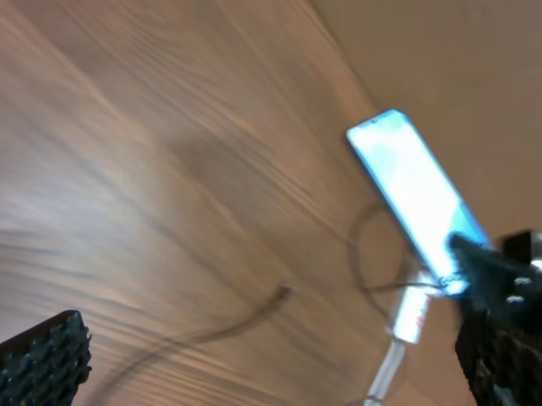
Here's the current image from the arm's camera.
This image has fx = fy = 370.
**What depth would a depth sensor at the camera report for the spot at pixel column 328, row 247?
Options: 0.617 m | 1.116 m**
0.617 m

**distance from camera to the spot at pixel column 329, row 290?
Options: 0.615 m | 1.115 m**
0.615 m

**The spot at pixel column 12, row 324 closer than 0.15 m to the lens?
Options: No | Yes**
No

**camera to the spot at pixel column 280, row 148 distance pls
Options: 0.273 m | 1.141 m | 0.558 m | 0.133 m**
0.558 m

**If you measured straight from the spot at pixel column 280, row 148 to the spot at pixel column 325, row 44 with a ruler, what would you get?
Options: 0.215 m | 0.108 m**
0.215 m

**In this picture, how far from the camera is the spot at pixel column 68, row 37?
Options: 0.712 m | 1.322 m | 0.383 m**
0.383 m

